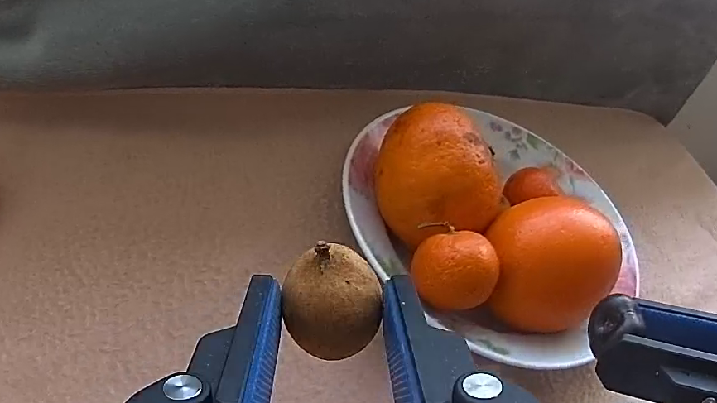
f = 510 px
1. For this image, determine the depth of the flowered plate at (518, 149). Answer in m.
The camera is 0.32 meters from the flowered plate at (518, 149).
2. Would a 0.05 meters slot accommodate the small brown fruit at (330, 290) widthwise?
yes
